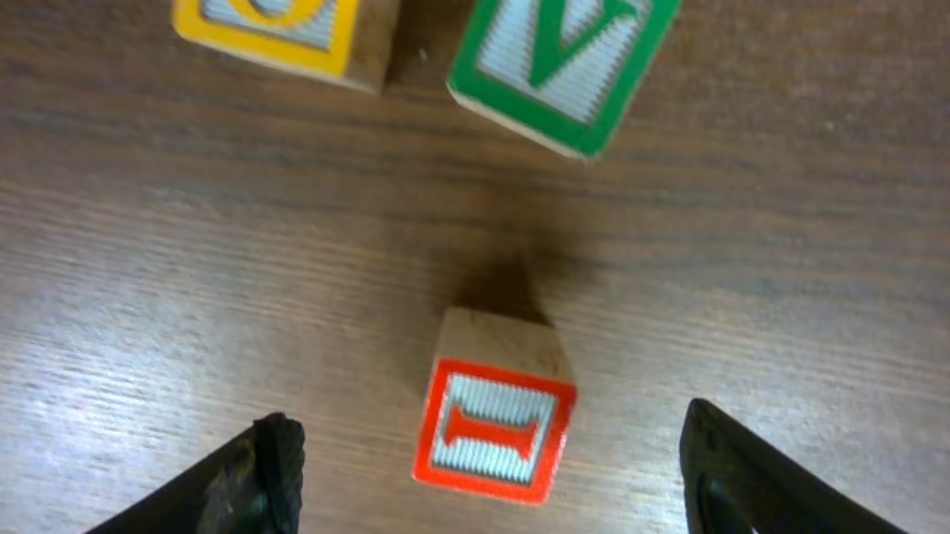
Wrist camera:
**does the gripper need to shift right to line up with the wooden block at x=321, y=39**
no

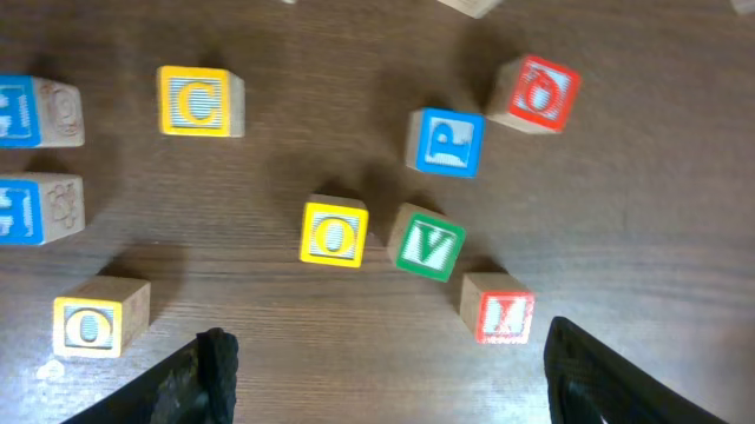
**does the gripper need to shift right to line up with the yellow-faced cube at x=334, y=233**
no

